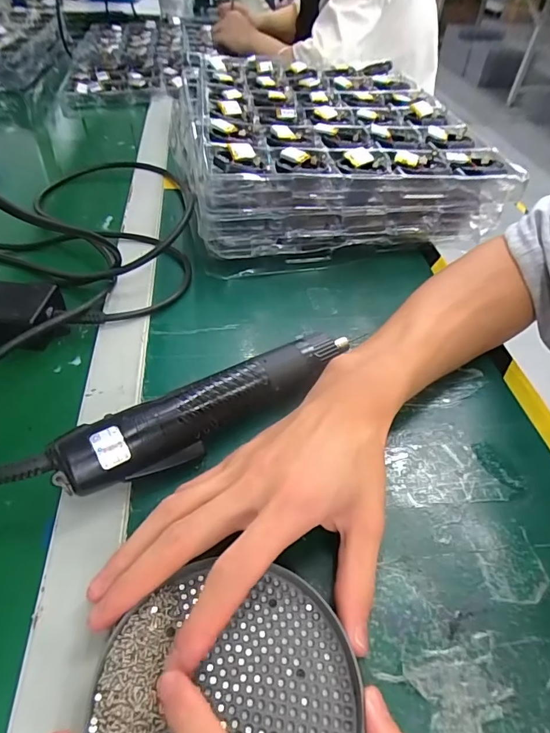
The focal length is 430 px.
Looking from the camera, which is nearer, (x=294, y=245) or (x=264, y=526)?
(x=264, y=526)

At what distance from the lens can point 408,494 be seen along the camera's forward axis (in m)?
0.27

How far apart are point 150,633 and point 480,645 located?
0.16 meters

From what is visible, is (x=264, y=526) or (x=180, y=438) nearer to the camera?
(x=264, y=526)

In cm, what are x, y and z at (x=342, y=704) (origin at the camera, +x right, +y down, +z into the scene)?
(3.0, 14.9, 18.9)

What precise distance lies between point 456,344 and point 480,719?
217 millimetres

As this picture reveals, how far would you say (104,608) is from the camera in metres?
0.20

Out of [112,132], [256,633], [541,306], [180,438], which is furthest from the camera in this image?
[112,132]

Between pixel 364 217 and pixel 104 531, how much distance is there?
344mm

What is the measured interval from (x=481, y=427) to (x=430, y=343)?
0.08 metres

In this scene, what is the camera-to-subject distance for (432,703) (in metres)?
0.20

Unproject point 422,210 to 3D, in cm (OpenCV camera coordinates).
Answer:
(14.2, -15.0, 42.3)

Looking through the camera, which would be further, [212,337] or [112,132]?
[112,132]

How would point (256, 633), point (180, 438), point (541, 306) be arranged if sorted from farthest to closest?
point (541, 306)
point (180, 438)
point (256, 633)

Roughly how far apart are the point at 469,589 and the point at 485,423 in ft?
0.41

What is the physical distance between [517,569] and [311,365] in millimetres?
170

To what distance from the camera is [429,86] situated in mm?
945

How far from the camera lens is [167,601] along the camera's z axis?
0.21 meters

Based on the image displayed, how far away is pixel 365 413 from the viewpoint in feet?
0.84

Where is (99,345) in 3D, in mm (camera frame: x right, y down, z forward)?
(-141, -17, 347)

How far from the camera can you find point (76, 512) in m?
0.25

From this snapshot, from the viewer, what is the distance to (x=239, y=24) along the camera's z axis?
93.2 cm

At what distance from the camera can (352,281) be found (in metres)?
0.44
